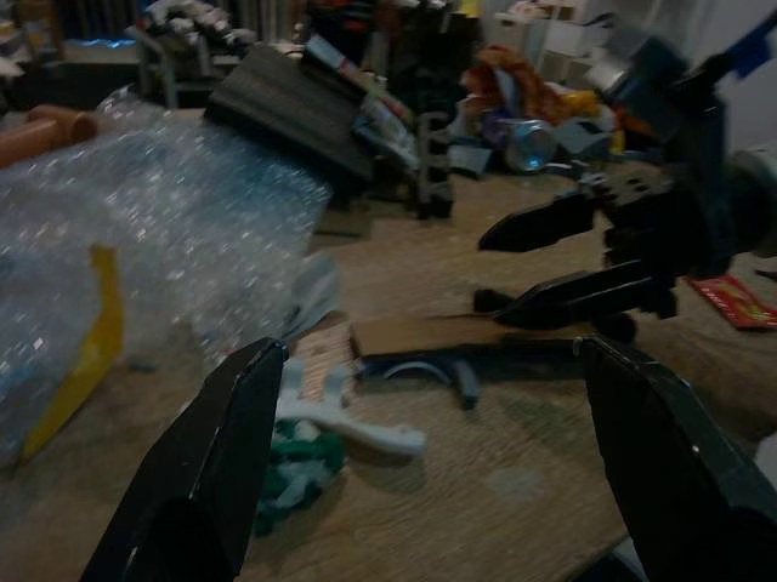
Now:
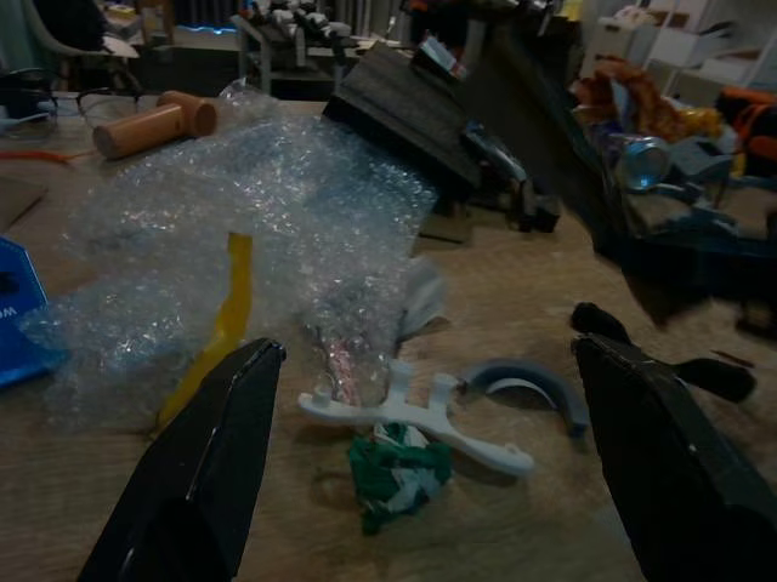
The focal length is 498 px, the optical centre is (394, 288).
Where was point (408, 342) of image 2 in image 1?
[305, 339]
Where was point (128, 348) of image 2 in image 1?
out of view
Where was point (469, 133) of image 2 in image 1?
[359, 128]
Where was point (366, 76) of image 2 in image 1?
[247, 78]
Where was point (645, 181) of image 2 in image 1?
[534, 162]
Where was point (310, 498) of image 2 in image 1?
hidden
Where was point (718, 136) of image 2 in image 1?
[597, 116]
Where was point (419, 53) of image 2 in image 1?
[306, 52]
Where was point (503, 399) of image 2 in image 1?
[399, 382]
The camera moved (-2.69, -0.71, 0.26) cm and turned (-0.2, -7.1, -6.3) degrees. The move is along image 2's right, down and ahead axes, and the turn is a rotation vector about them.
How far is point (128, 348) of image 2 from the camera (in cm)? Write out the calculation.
Same point in image 1: out of view, so can't triangulate
Depth ~ 21.2 cm
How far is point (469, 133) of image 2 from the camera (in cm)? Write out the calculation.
Same point in image 1: (359, 128)
Lens distortion: small
Corrected for the turn = (359, 128) rotated by (0.2, 7.1, 6.3) degrees = (439, 126)
Parallax in x = 439 - 469 = -30 px
Pixels from centre = 439 - 394 = 45 px
Depth = (focal length * move right - pixels from centre * move ahead) / parallax = (498 * (-2.69) - 45 * 0.26) / (-30) = (-1339.62 - 11.7) / (-30) = -1351.32 / (-30) = 45.0 cm
